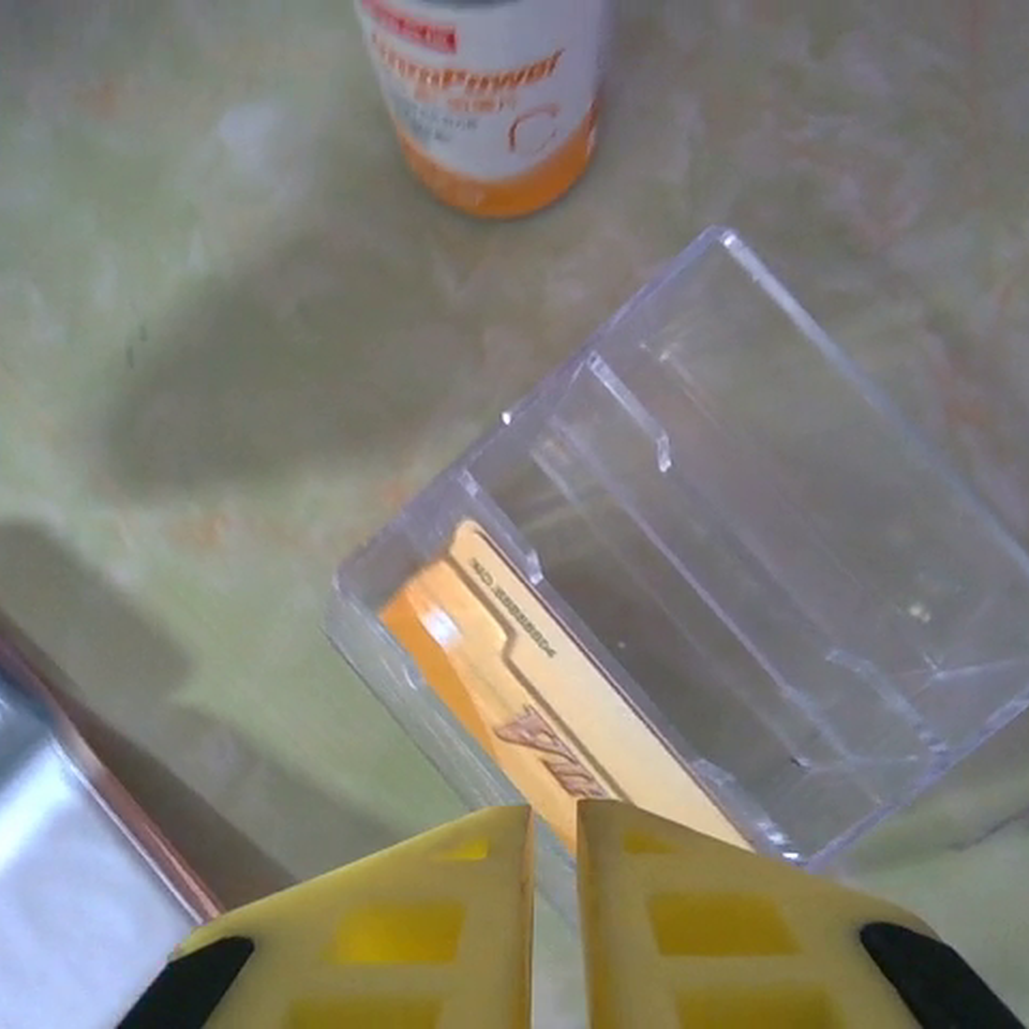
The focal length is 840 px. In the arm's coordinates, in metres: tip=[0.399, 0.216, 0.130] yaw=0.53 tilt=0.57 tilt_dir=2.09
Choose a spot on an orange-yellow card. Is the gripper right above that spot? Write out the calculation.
Orange-yellow card: pixel (534, 740)
Where the gripper would land: (551, 745)
Gap right in the picture ≈ -0.004 m
Gap up in the picture ≈ 0.000 m
Picture right, in the arm's axes = (cos(yaw), sin(yaw)) = (cos(0.53), sin(0.53)) = (0.863, 0.506)
Picture up, in the arm's axes = (-sin(yaw), cos(yaw)) = (-0.506, 0.863)
Move = gap right · picture right + gap up · picture up = -0.004 · (0.863, 0.506) + 0.000 · (-0.506, 0.863) = (-0.003, -0.002) m
Target = tip + move = (0.399, 0.216) + (-0.003, -0.002) = (0.396, 0.214) m
Distance to move = √((-0.003)² + (-0.002)²) = 0.004 m
Lined up (within 0.02 m)? 0.004 < 0.02, so yes
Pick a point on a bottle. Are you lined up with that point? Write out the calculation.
Bottle: pixel (485, 110)
Where the gripper would land: (551, 745)
Gap right in the picture ≈ -0.011 m
Gap up in the picture ≈ 0.127 m
Picture right, in the arm's axes = (cos(yaw), sin(yaw)) = (cos(0.53), sin(0.53)) = (0.863, 0.506)
Picture up, in the arm's axes = (-sin(yaw), cos(yaw)) = (-0.506, 0.863)
Move = gap right · picture right + gap up · picture up = -0.011 · (0.863, 0.506) + 0.127 · (-0.506, 0.863) = (-0.074, 0.104) m
Target = tip + move = (0.399, 0.216) + (-0.074, 0.104) = (0.325, 0.320) m
Distance to move = √((-0.074)² + 0.104²) = 0.128 m
Lined up (within 0.02 m)? 0.128 ≥ 0.02, so no
